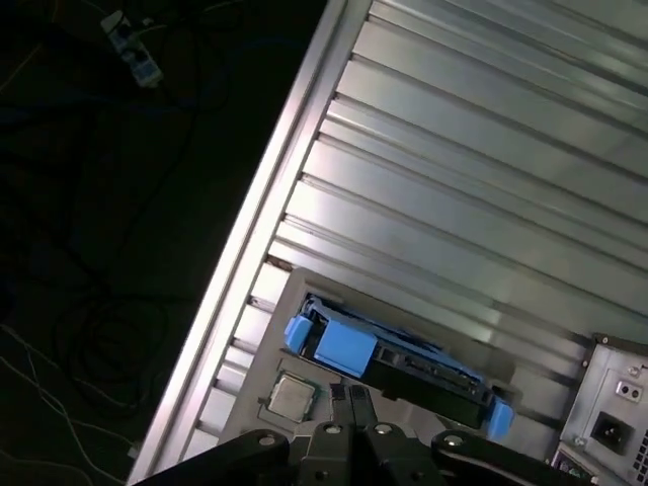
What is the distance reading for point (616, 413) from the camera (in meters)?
0.324

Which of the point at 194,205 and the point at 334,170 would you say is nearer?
the point at 334,170

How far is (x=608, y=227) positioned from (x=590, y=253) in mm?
29

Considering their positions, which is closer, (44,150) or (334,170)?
(334,170)

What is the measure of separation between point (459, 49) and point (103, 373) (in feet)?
4.088

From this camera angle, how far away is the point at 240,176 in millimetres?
1184

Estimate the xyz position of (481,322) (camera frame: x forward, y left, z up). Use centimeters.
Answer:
(36.4, -14.4, -6.8)

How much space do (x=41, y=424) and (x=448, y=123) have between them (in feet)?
4.600

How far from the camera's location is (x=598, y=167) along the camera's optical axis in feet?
1.210

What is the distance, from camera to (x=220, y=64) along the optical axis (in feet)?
3.901

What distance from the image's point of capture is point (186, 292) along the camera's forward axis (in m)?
1.173

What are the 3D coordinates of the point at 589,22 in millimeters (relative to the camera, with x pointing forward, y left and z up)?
(372, -250, 212)

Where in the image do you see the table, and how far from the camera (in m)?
(486, 152), 0.366 m

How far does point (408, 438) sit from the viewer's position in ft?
0.347

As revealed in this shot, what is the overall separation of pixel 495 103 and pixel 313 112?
16.9 cm

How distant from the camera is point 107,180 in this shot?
1.168m

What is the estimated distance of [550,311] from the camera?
36.4 centimetres
